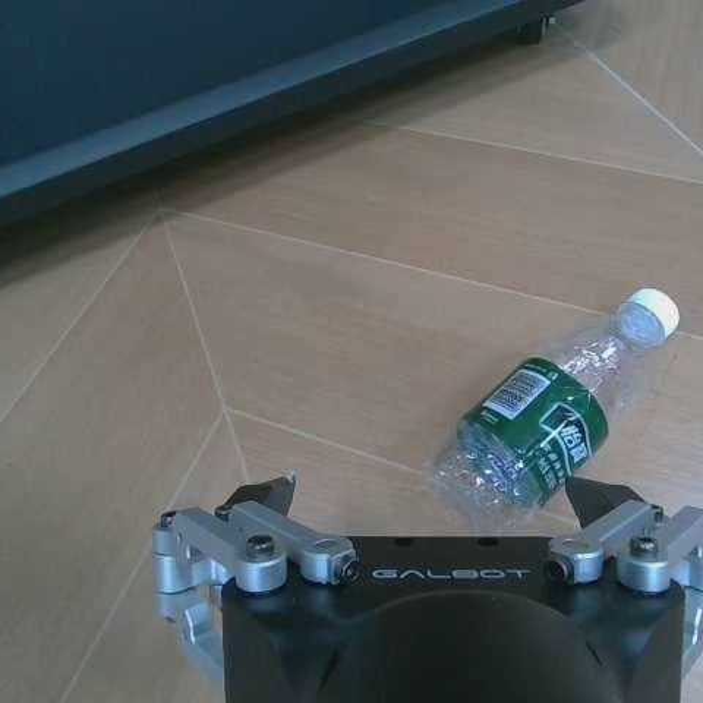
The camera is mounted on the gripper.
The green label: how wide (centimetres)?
5.6
